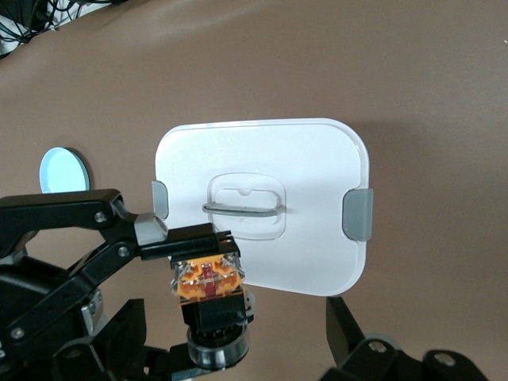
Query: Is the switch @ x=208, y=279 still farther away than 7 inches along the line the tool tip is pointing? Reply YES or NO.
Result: NO
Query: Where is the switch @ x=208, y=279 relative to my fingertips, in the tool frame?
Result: It's 1.0 inches to the left, 0.8 inches down and 3.2 inches forward.
